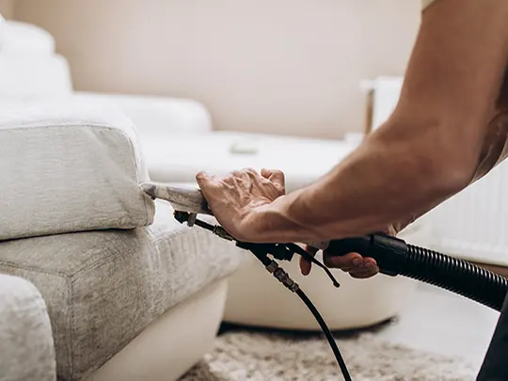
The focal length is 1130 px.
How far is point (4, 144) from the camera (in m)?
1.53
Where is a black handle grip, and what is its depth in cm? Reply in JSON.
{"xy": [375, 250], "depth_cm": 159.5}
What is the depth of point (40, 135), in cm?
154.7
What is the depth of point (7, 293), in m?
1.35
